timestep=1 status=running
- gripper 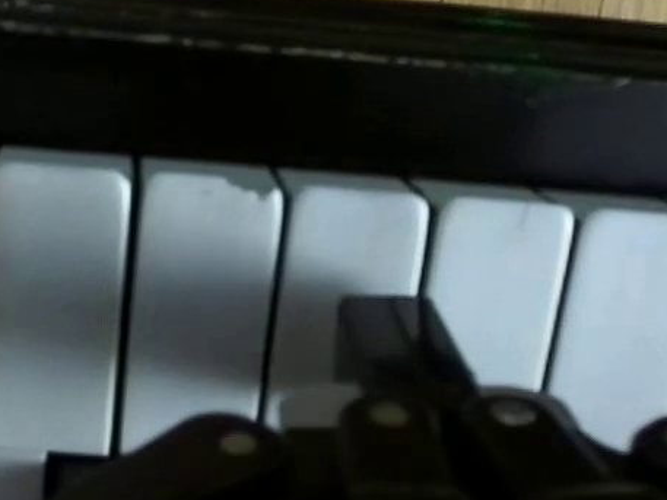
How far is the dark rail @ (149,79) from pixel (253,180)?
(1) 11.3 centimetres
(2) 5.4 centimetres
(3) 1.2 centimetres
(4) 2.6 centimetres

(4)

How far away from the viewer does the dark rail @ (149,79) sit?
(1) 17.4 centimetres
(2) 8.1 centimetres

(1)

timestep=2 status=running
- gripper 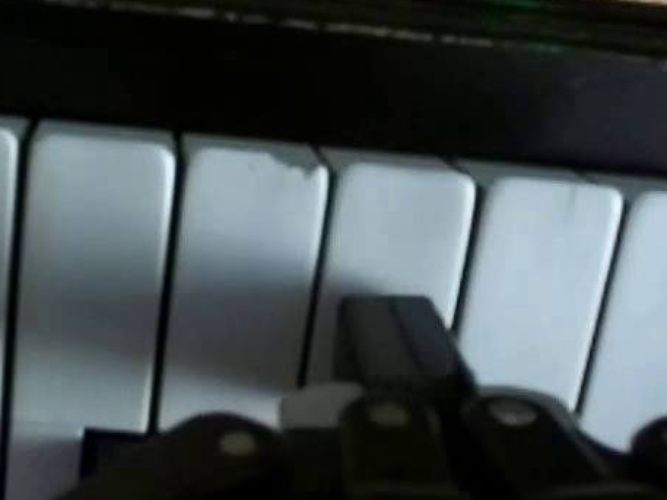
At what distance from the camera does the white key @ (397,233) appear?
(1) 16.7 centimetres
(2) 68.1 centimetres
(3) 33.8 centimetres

(1)

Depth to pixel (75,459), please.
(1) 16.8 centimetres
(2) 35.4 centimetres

(1)

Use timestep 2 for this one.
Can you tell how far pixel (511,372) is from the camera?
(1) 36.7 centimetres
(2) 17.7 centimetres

(2)

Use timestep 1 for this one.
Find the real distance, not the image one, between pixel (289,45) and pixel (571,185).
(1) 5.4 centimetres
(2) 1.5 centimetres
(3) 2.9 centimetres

(1)

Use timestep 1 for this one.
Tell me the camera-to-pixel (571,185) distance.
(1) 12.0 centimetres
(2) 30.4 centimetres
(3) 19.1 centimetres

(3)

